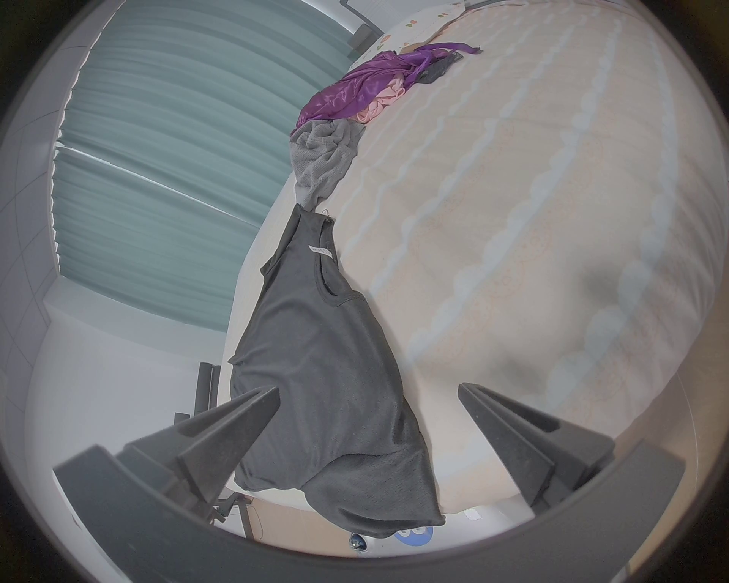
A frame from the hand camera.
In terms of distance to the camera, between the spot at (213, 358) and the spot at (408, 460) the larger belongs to the spot at (213, 358).
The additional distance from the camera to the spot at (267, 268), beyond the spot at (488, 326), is 334 mm.
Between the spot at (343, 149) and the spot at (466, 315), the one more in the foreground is the spot at (466, 315).
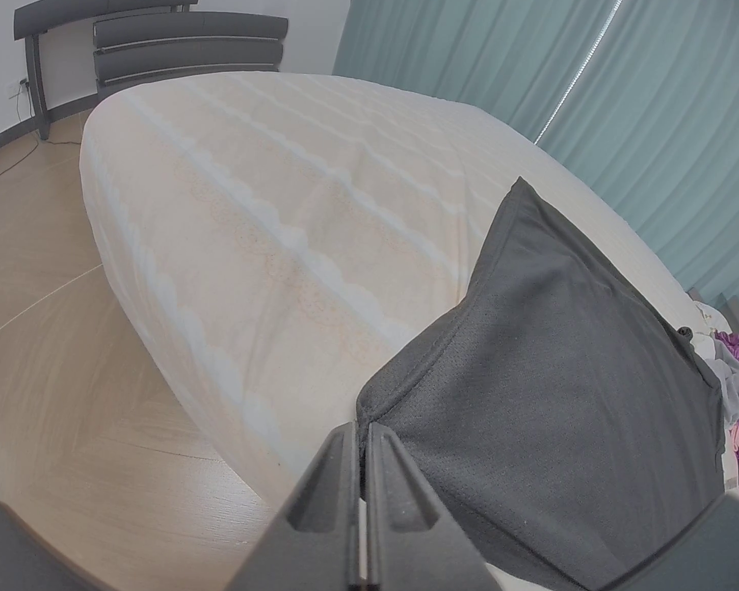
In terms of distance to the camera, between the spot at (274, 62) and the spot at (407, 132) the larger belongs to the spot at (274, 62).
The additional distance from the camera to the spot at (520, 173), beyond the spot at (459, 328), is 293 mm.
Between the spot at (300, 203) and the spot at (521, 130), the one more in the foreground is the spot at (300, 203).
